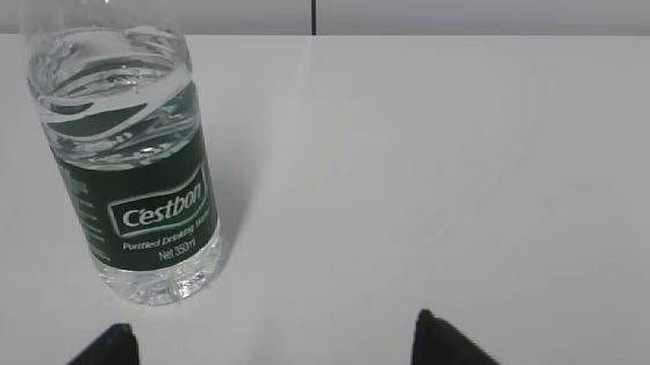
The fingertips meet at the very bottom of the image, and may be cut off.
The bottle, relative to the gripper: left side or right side? -> left
Report the distance the bottle lies ahead of the fingertips along the gripper's heading. -> about 105 mm
